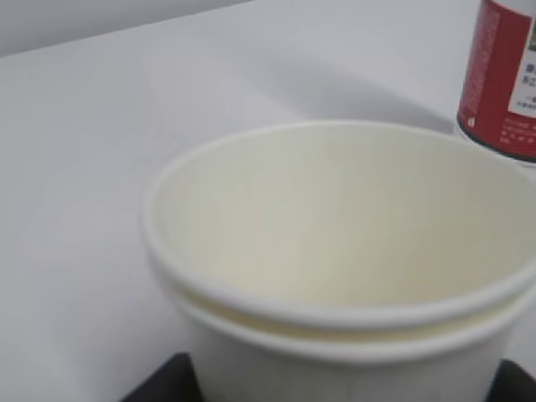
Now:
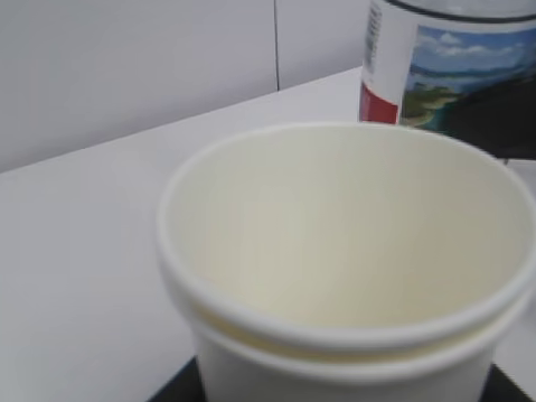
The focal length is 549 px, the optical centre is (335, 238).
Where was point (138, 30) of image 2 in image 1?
out of view
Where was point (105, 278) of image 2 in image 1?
[111, 166]
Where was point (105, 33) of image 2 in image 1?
out of view
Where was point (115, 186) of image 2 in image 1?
[121, 79]
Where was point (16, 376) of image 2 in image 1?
[15, 257]
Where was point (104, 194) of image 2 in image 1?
[109, 86]
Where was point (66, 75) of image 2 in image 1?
out of view
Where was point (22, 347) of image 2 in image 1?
[22, 229]
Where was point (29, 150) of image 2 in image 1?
[29, 42]
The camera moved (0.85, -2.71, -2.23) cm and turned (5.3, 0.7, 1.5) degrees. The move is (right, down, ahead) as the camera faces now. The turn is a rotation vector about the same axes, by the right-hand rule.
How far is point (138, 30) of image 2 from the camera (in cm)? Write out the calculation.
Same point in image 1: out of view, so can't triangulate
Depth ≈ 42.2 cm
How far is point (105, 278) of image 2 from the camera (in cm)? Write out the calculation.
Same point in image 1: (111, 166)
Lens distortion: small
With the camera's turn undone = (111, 166) rotated by (-5.3, -0.7, -1.5) degrees = (104, 223)
Parallax in y = 223 − 278 = -55 px
Pixels from centre = 223 − 238 = -15 px
Depth = (focal length × move down − pixels from centre × move ahead) / parallax = (549 × (-2.71) − (-15) × (-2.23)) / (-55) = (-1487.79 − 33.45) / (-55) = -1521.24 / (-55) = 27.7 cm
